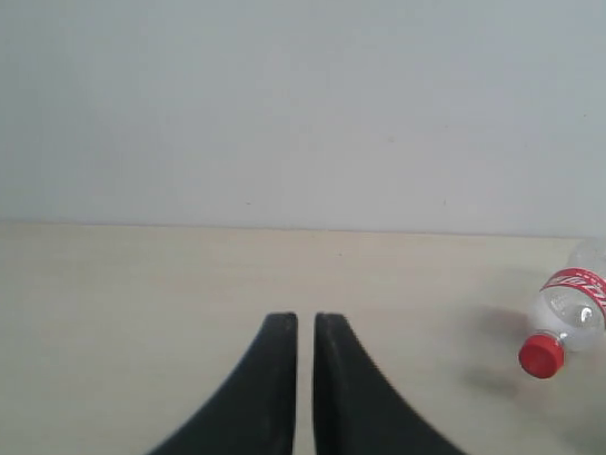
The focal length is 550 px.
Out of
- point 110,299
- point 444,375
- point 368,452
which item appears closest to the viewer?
point 368,452

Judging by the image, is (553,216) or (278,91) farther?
(553,216)

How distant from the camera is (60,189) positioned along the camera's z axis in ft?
2.216

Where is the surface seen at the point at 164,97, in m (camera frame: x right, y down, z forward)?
(-0.157, -0.147, 0.614)

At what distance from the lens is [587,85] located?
24.03 inches

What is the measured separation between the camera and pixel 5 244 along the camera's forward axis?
2.117 ft

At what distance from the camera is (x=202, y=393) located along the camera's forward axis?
43.6 cm

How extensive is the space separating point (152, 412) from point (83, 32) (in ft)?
1.304

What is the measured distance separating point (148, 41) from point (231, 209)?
22.1 cm

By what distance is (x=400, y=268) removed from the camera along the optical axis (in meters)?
0.628

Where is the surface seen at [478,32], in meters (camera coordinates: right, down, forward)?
(0.187, -0.208, 0.580)

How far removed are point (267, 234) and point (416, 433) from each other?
0.628 m

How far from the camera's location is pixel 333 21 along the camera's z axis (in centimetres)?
57.1

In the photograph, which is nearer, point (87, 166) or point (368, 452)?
point (368, 452)

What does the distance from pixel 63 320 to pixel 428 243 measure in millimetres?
425

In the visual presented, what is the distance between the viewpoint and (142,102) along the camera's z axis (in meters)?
0.618

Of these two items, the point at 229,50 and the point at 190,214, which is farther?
the point at 190,214

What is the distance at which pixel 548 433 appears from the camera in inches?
16.22

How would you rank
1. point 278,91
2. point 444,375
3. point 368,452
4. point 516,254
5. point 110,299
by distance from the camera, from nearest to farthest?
point 368,452, point 444,375, point 110,299, point 278,91, point 516,254

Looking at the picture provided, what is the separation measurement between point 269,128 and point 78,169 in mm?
237

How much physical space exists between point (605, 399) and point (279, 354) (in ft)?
1.451

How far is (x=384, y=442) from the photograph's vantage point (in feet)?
0.234

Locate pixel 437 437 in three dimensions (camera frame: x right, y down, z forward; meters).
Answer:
(0.018, 0.028, 0.074)
